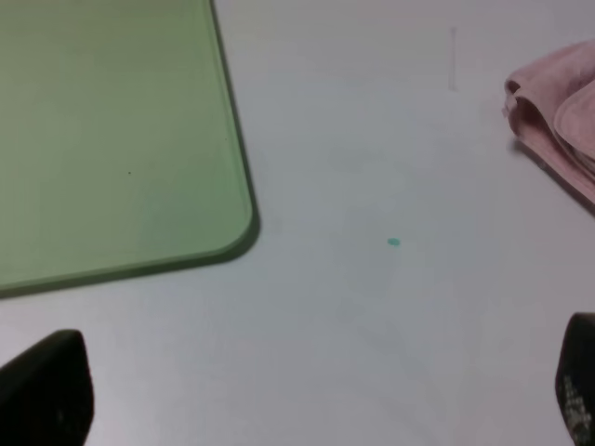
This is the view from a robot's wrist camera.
How long is a straight line from the fingertips to the light-green plastic tray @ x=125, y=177 (inches)? Leave out the unit.
13.4
Tell me the along-axis distance from the gripper's tips to the pink fluffy terry towel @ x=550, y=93. Report lengths in inches. Leave out the unit.
13.1
Is the pink fluffy terry towel to the gripper's left or to its right?
right
